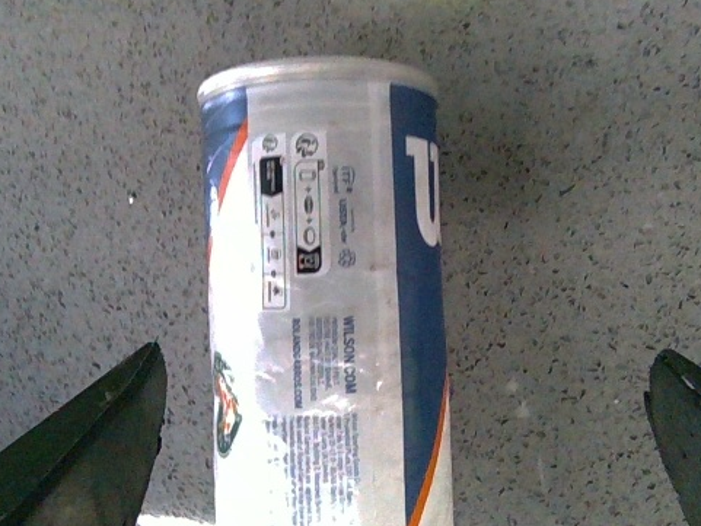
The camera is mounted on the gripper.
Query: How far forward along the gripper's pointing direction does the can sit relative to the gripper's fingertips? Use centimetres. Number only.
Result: 4.0
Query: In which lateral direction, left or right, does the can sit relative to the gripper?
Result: left
